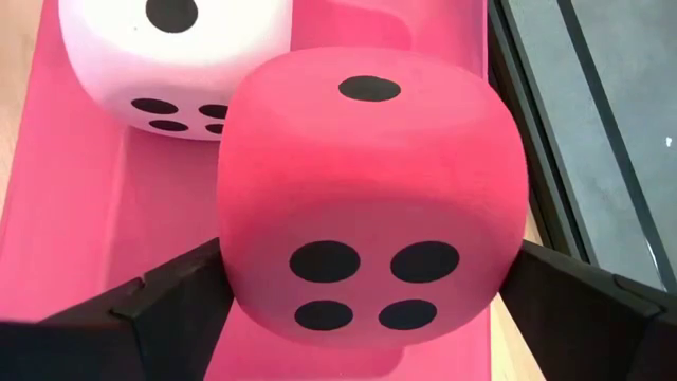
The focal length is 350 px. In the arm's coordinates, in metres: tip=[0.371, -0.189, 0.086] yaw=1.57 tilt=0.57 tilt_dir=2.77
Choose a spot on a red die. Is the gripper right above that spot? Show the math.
Red die: pixel (227, 254)
Going straight down, the gripper lands at: (369, 248)
Offset right in the picture ≈ -0.041 m
Offset up in the picture ≈ -0.002 m
Picture right, in the arm's axes = (cos(yaw), sin(yaw)) = (cos(1.57), sin(1.57)) = (0.001, 1.000)
Picture up, in the arm's axes = (-sin(yaw), cos(yaw)) = (-1.000, 0.001)
Move = offset right × picture right + offset up × picture up = -0.041 × (0.001, 1.000) + (-0.002) × (-1.000, 0.001) = (0.002, -0.041) m
Target = tip + move = (0.371, -0.189) + (0.002, -0.041) = (0.373, -0.230) m
Length of the move = √(0.002² + (-0.041)²) = 0.041 m
Lined up (within 0.02 m)? 0.041 ≥ 0.02, so no
